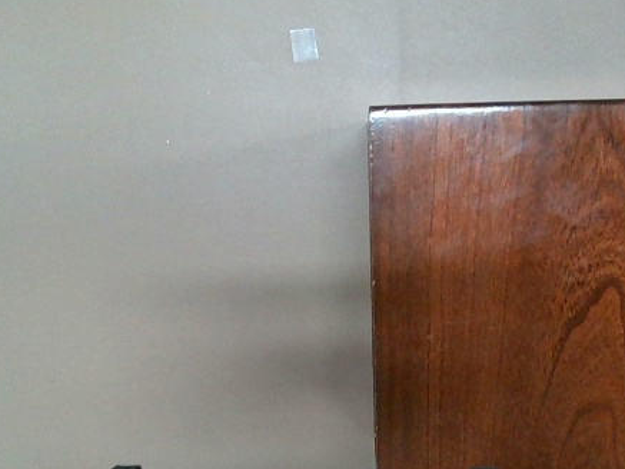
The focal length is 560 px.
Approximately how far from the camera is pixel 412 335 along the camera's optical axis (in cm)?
36.7

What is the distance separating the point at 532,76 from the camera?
536 millimetres

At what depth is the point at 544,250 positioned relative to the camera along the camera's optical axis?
35.2 cm

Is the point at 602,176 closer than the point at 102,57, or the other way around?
the point at 602,176

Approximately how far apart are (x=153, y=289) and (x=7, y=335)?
0.175m

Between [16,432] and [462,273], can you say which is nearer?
[462,273]

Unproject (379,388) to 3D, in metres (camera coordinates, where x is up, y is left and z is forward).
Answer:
(-0.106, -0.047, 0.375)

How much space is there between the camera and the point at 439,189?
0.352 meters

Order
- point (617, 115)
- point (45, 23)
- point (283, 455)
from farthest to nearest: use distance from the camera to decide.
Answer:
point (283, 455) → point (45, 23) → point (617, 115)

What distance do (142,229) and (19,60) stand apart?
20.2cm

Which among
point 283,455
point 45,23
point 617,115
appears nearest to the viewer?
point 617,115

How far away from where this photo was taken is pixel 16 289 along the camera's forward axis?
608 millimetres

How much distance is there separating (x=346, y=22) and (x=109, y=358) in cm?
43.0

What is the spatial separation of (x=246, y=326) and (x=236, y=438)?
0.132 meters

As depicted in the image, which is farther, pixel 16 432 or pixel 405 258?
pixel 16 432

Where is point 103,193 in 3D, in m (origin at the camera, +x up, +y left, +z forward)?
(0.041, 0.215, 0.586)

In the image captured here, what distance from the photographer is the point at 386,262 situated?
36.1cm

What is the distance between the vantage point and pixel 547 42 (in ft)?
1.742

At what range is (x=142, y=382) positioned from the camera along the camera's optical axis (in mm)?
612

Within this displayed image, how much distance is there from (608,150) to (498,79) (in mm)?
222

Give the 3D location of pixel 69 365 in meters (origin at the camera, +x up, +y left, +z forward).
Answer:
(-0.145, 0.268, 0.616)

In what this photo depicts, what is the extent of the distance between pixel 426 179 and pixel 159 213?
0.328 metres

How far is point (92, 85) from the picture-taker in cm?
57.2
